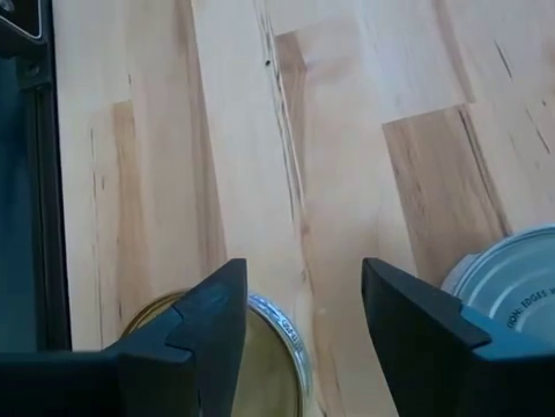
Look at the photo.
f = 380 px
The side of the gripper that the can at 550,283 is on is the right.
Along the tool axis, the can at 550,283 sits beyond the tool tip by 0.8 in.
